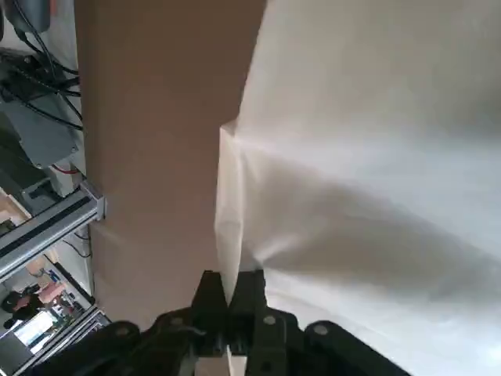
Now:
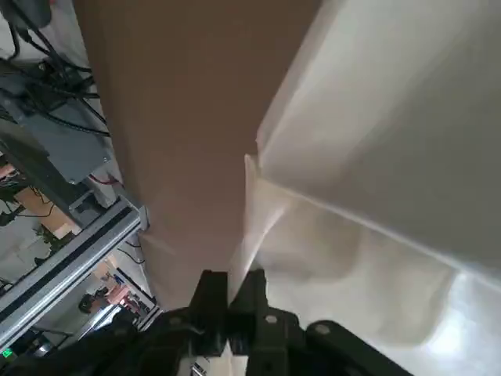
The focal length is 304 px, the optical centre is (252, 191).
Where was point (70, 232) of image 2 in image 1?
[8, 220]
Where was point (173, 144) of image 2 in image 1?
[142, 146]
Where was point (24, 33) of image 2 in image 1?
[21, 33]
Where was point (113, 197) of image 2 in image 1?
[70, 187]
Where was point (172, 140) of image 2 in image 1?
[142, 143]
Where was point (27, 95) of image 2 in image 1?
[10, 83]
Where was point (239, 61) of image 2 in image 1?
[203, 96]
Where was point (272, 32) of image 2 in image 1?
[227, 83]
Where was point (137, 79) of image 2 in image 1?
[120, 90]
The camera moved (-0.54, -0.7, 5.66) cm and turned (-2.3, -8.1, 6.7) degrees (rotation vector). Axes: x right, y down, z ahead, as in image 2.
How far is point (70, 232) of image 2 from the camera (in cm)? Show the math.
Same point in image 1: (8, 220)
Lens distortion: small
With the camera's turn undone = (8, 220) rotated by (2.3, 8.1, -6.7) degrees = (76, 229)
Disparity in x = 76 - 70 = 6 px, too small to triangulate
Estimated depth: about 141.0 cm
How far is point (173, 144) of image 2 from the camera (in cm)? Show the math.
Same point in image 1: (142, 146)
Lens distortion: small
With the camera's turn undone = (142, 146) rotated by (2.3, 8.1, -6.7) degrees = (183, 146)
Disparity in x = 183 - 173 = 10 px
Pixels from centre = 183 - 252 = -69 px
Depth = (focal length * move right - pixels from centre * move ahead) / disparity = (304 * (-0.54) - (-69) * 5.66) / 10 = (-164.16 - (-390.54)) / 10 = 226.38 / 10 = 22.6 cm
